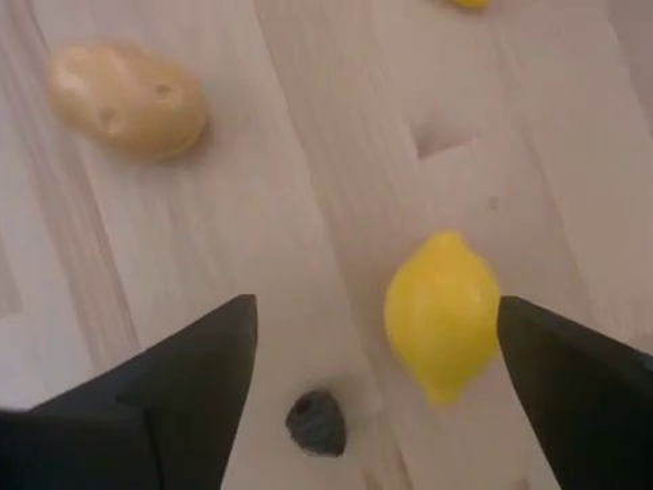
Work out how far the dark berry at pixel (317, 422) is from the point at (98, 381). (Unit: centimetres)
12.2 centimetres
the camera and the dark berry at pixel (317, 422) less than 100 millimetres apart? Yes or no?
no
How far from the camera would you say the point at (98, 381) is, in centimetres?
6.2 centimetres
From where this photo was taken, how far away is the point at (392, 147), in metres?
0.187 metres
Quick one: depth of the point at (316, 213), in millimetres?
190 millimetres
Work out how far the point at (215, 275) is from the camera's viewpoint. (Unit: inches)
7.7 inches
